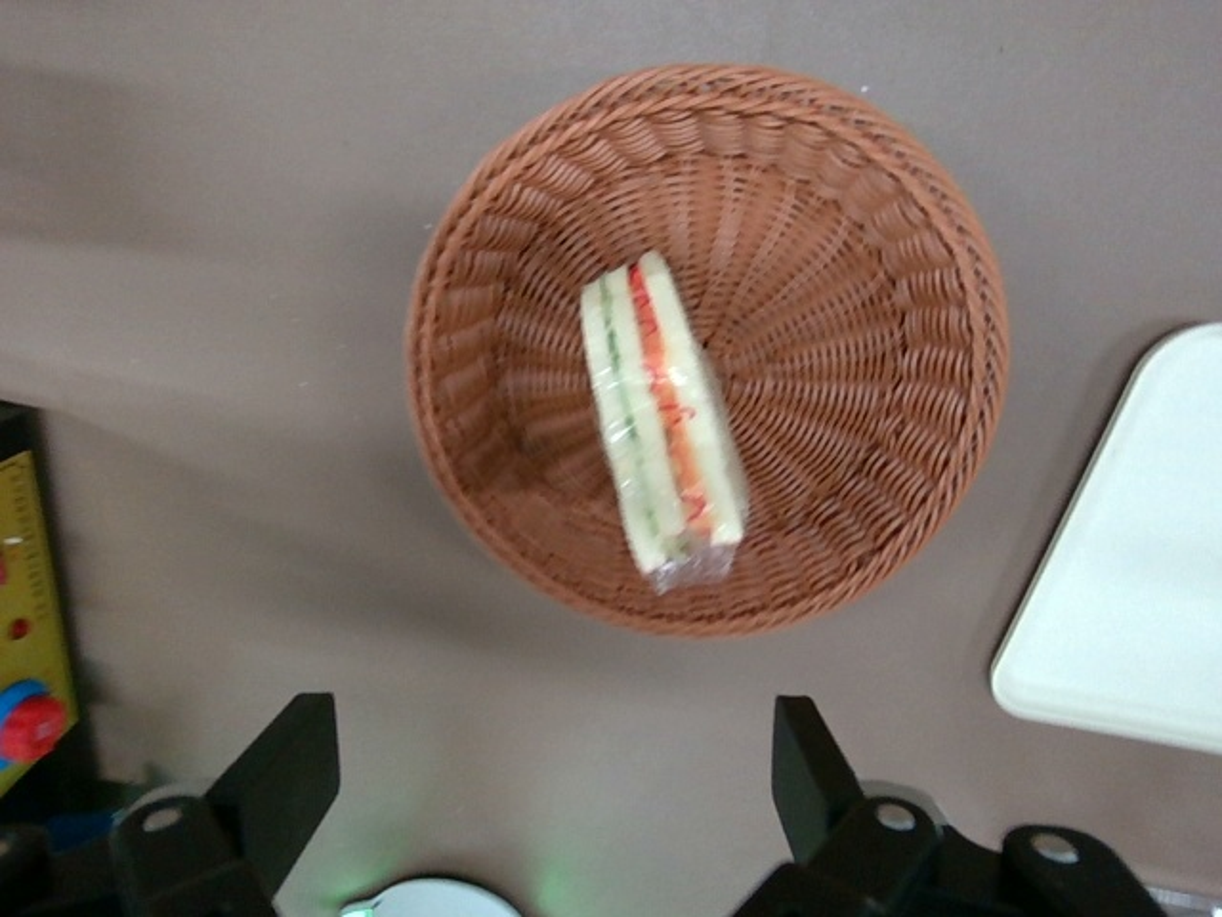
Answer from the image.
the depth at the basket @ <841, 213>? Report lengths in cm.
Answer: 36.4 centimeters
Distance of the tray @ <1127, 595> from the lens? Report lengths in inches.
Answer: 17.9 inches
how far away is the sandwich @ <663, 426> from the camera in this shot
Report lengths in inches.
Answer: 13.1 inches
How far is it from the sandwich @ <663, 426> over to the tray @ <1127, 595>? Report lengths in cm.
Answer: 33.2 centimeters
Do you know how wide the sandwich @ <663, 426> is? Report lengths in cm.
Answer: 5.6 centimeters
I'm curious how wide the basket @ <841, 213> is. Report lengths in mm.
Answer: 284 millimeters
